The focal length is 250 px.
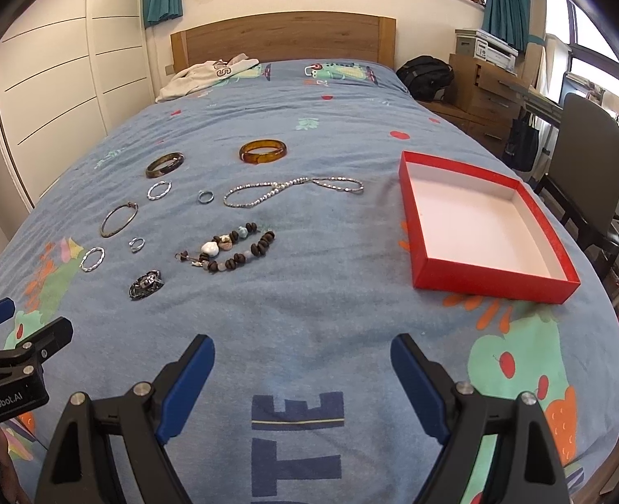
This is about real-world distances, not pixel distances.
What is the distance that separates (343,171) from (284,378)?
27.6 cm

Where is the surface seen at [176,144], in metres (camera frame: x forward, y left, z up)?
(0.458, 0.284, 0.238)

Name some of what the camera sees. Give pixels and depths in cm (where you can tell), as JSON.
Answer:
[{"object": "window", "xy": [593, 76]}, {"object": "beaded bracelet", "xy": [227, 245]}, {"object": "white printer", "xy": [493, 47]}, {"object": "pale garment", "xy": [206, 76], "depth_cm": 107.2}]

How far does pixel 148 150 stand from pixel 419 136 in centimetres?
60.1

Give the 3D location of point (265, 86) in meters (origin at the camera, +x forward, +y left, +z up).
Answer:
(0.929, 0.186, 0.732)

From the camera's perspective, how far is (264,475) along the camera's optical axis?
0.109m

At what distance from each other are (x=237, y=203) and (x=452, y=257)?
0.242m

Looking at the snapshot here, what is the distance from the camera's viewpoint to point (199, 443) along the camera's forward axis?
0.119 m

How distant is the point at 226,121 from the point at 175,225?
407 mm

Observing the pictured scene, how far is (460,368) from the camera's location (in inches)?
5.96

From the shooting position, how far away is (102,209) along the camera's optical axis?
30.3cm

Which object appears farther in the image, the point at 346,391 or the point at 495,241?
the point at 495,241

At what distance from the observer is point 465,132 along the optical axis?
133.6cm

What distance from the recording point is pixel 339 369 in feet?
0.518

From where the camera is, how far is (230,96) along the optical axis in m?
0.825

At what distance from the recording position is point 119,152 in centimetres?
49.4

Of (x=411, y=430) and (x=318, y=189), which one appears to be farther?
(x=318, y=189)

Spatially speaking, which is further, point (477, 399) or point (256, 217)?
point (256, 217)
